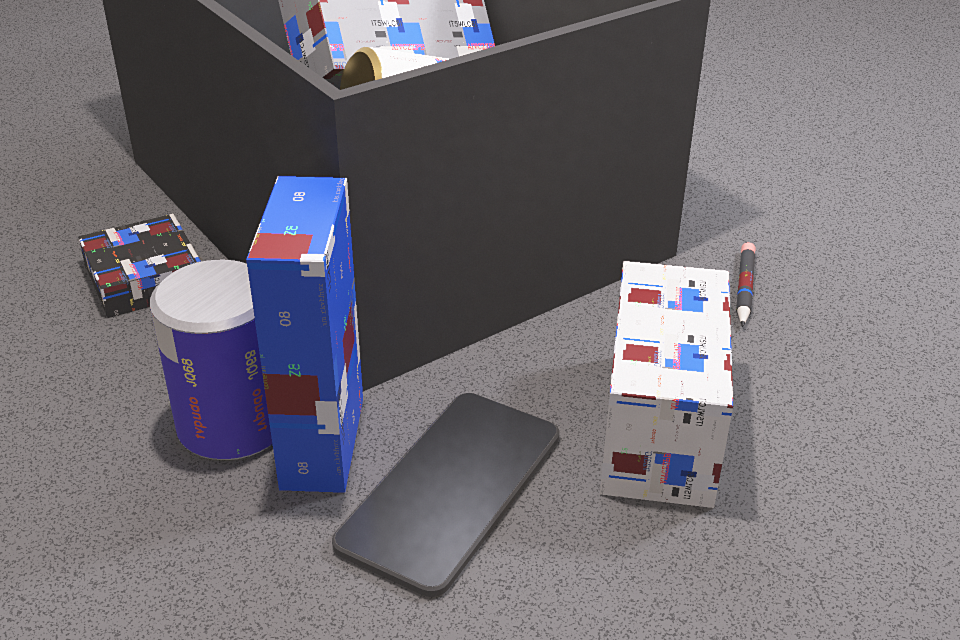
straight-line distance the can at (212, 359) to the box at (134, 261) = 22 centimetres.
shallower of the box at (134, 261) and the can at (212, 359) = The can.
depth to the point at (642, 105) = 79 centimetres.
